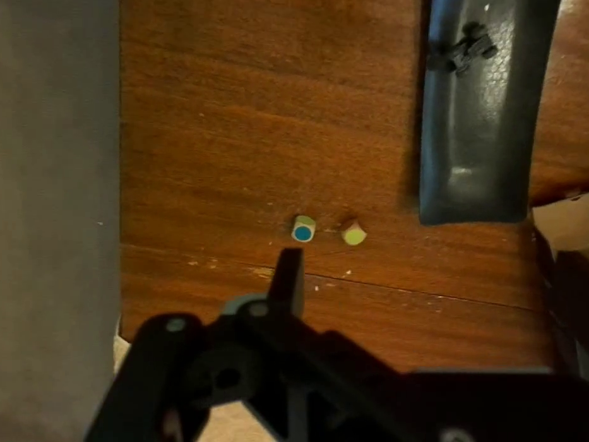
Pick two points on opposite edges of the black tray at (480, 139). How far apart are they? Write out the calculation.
Physical span ≈ 10.3 cm
Edge pixels: (421, 103), (538, 109)
Apparent span = sqrt((538 - 421)^2 + (109 - 103)^2) = 117 px
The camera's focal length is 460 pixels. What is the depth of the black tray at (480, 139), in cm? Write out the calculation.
Distance from the camera = focal length * physical span / apparent span = 460 * 10.3 / 117 = 40.5 cm
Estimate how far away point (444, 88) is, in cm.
39.2
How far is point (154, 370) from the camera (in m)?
0.092
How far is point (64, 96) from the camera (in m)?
1.091
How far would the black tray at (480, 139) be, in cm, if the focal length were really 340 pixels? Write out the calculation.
Distance from the camera = focal length * physical span / apparent span = 340 * 10.3 / 117 = 29.9 cm
